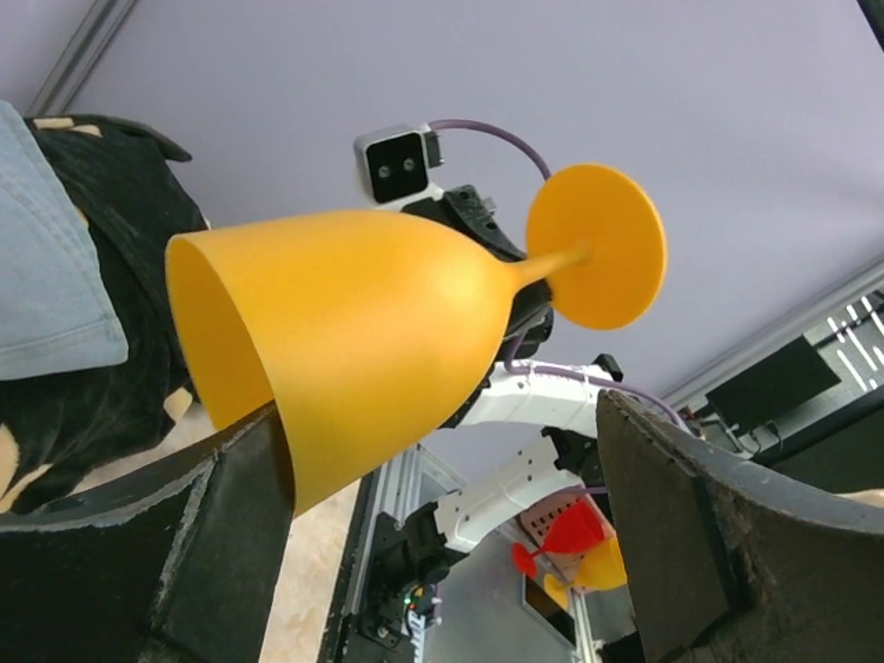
distance from camera to the yellow goblet near <361, 333> (meters) = 0.146
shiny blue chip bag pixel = no shiny blue chip bag visible
